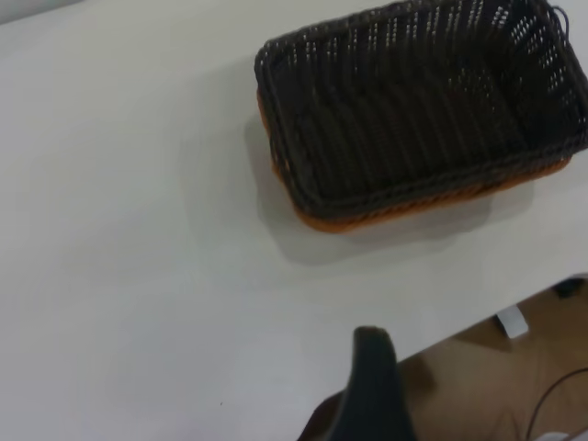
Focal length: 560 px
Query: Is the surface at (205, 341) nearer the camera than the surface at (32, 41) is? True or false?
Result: True.
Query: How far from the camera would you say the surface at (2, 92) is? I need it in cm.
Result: The surface at (2, 92) appears at a camera distance of 64.0 centimeters.
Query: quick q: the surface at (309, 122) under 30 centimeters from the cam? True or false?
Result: False.
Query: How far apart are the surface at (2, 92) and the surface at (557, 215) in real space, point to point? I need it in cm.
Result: The actual distance between the surface at (2, 92) and the surface at (557, 215) is close to 62.6 centimeters.
